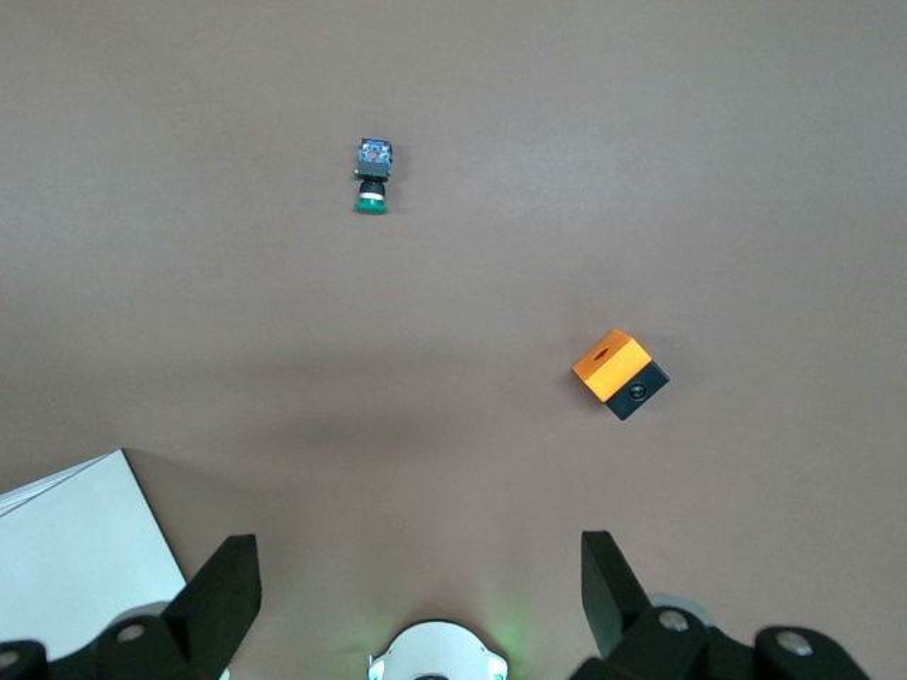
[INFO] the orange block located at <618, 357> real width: 7.2 centimeters
